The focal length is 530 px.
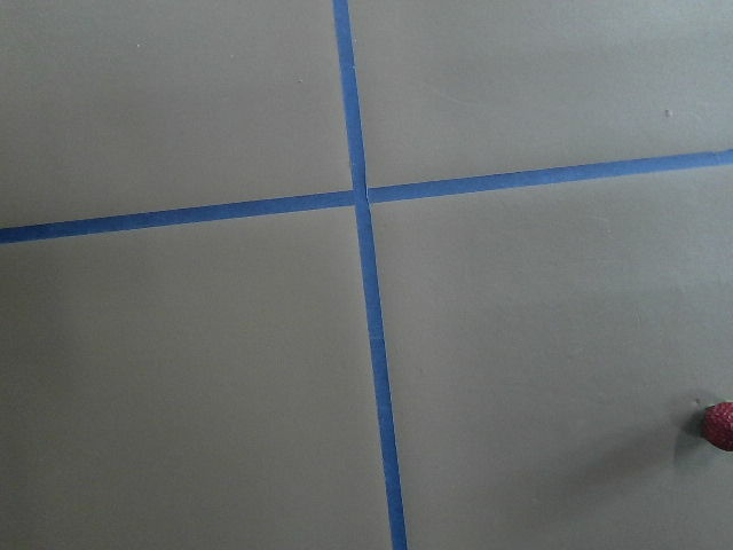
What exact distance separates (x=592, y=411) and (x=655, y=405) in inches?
1.64

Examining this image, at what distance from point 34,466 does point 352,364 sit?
216 mm

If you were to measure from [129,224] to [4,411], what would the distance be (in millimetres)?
147

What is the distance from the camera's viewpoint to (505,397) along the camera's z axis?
34.7 cm

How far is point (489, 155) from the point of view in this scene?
34.5 cm

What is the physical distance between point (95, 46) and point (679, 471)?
1.540 ft

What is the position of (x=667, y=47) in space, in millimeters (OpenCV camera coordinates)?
(195, -150, 345)

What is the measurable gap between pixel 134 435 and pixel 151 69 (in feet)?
0.777

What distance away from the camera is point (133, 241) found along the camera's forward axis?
1.126ft

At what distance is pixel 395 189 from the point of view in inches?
13.58

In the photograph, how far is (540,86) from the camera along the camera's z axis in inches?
13.57

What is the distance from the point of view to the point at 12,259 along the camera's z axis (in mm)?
343

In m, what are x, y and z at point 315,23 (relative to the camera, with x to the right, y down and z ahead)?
(-0.033, -0.164, 0.343)

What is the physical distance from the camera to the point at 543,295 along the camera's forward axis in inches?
13.63

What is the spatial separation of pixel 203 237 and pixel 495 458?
238mm

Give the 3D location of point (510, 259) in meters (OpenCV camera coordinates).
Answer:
(0.093, -0.012, 0.346)

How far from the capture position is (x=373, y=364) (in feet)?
1.134

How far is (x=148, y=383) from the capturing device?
344mm
